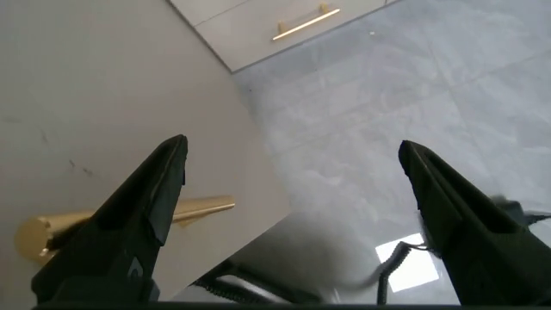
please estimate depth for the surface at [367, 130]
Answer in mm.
Estimated at 781 mm.
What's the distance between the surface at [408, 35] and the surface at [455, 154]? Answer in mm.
353 mm or so.
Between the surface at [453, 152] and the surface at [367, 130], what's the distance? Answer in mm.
I'd say 225 mm.
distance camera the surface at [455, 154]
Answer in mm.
Its depth is about 727 mm.
